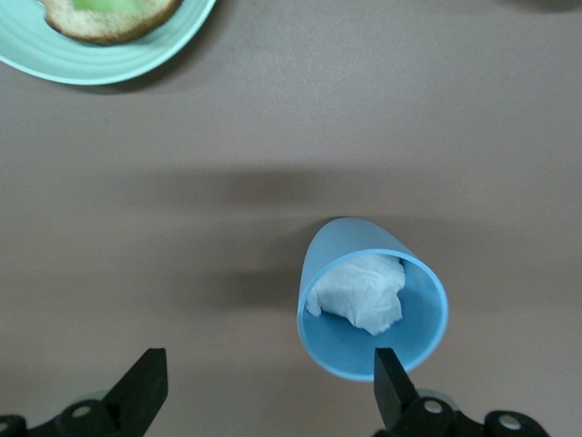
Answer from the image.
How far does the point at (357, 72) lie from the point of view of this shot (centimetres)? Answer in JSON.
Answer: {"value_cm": 24.4}
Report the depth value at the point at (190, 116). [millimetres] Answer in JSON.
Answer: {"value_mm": 252}
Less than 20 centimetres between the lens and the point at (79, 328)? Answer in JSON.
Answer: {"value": false}
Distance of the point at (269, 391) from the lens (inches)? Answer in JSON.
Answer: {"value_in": 12.6}
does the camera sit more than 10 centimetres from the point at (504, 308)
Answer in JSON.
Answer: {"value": true}
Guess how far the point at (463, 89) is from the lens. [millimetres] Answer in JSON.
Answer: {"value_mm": 248}
